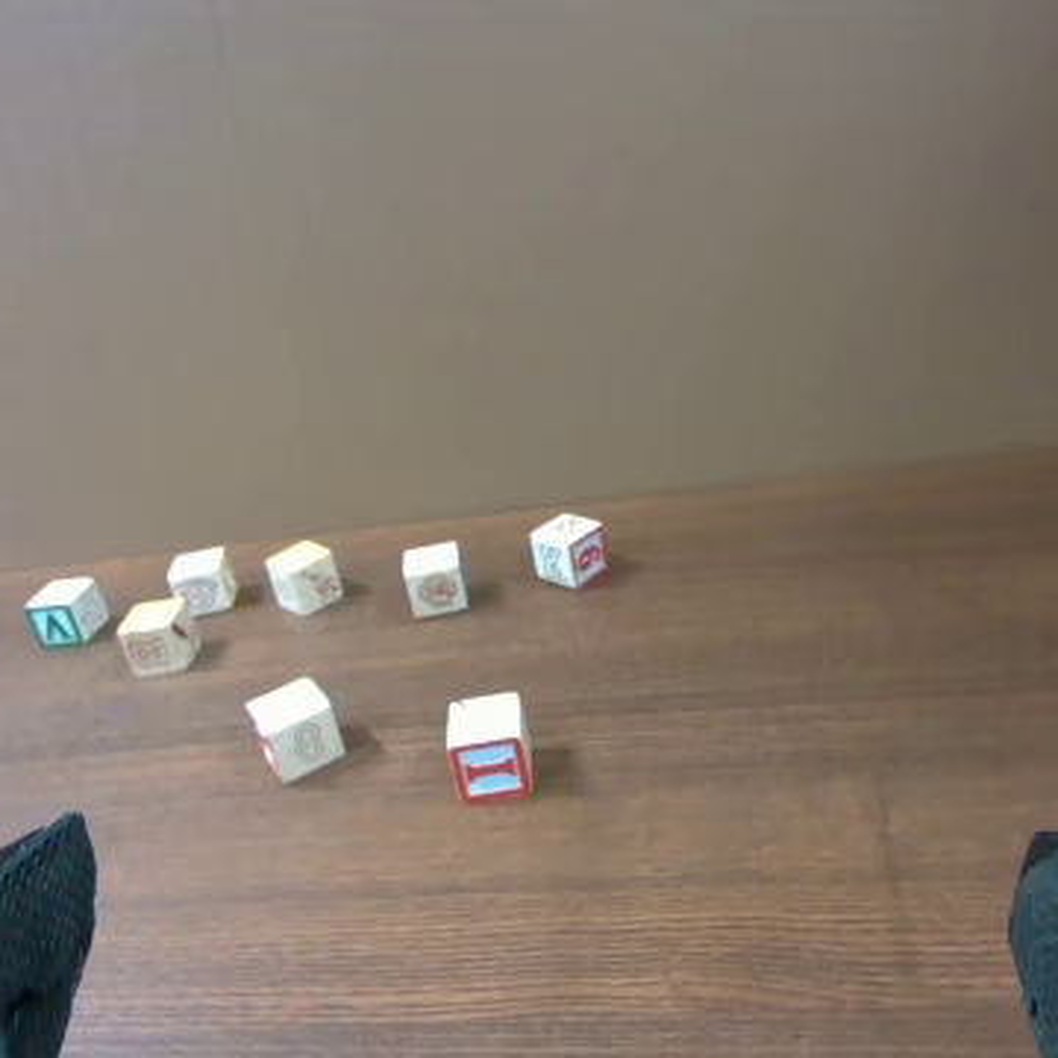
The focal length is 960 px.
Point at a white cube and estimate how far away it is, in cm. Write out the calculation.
Pixel: (301, 736)
Endpoints: (278, 688), (315, 768)
Size in pixels = √((315 - 278)² + (768 - 688)²) = 88 px
Actual size ≈ 3.9 cm
Depth = focal length × actual size / size in pixels = 960 × 3.9 / 88 = 42.5 cm
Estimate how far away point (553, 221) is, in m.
0.565
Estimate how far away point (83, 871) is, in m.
0.093
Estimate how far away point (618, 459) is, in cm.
62.8
